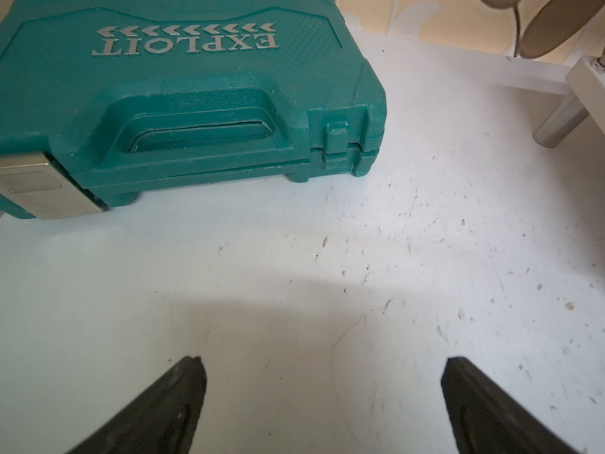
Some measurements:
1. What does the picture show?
A closed plastic case with a handle lies on a scuffed surface, with two dark gripper fingers at the bottom edge of the view.
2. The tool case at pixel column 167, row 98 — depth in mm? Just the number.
162
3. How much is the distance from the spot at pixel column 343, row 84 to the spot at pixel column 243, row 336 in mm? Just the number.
155
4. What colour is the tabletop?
White
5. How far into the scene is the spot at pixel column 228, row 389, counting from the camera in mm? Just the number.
130
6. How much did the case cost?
I can't tell its price from the photo.
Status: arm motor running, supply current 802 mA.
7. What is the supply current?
802 mA
